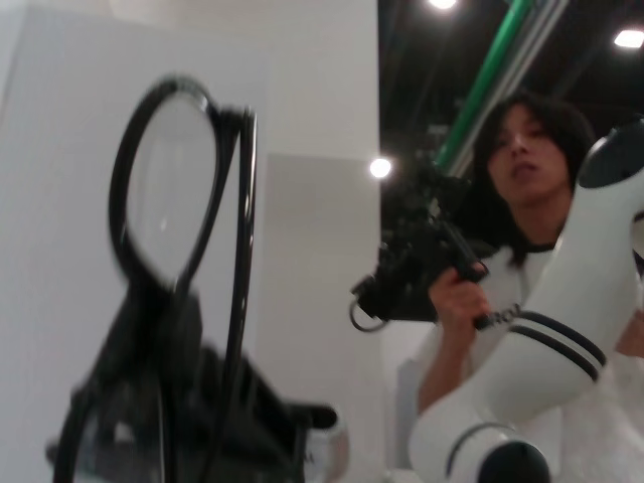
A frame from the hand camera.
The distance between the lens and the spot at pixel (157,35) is 98.6 centimeters.
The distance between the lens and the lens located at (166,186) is 88.5 centimeters.
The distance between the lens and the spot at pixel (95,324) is 79.2 centimeters.
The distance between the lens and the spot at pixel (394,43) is 383.7 centimeters.
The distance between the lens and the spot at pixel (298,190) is 190.7 centimeters.
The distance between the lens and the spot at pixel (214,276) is 84.7 centimeters.
